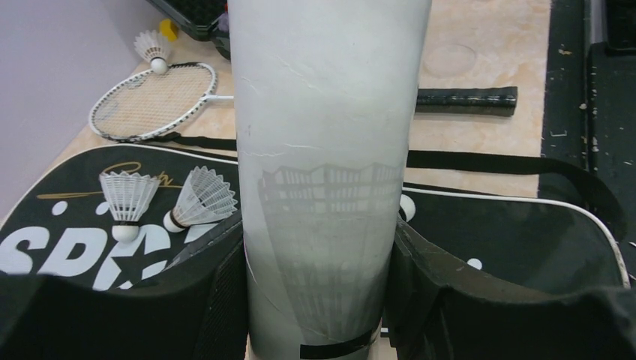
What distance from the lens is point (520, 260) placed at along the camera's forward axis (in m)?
0.247

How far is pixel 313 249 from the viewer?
9.1cm

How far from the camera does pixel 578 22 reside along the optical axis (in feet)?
1.314

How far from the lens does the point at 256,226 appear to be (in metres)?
0.096

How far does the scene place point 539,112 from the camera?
0.335m

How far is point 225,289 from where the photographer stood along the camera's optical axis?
0.085 metres

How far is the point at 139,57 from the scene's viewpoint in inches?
25.81

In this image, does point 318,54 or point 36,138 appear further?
point 36,138

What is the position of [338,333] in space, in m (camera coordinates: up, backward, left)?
(-0.047, -0.100, -0.005)

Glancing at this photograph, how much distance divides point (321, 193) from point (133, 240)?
37.8 centimetres

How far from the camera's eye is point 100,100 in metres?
0.586

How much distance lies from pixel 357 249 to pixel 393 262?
0.017 meters

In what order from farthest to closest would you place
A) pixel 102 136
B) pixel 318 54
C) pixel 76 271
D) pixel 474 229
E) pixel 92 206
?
1. pixel 102 136
2. pixel 92 206
3. pixel 76 271
4. pixel 474 229
5. pixel 318 54

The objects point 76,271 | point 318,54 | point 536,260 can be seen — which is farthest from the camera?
point 76,271

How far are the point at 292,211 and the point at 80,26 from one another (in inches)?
26.78

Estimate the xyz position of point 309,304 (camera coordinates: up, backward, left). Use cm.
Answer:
(-3.7, -9.6, 0.4)

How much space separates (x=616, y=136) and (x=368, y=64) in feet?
1.111

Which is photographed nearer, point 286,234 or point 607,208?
point 286,234

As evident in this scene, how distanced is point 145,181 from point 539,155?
1.401 ft

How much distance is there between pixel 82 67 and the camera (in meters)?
0.568

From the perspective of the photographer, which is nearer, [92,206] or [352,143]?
[352,143]

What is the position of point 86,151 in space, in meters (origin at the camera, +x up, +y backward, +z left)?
(0.049, -0.539, 0.398)

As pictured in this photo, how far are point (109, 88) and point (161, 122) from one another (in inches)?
7.67
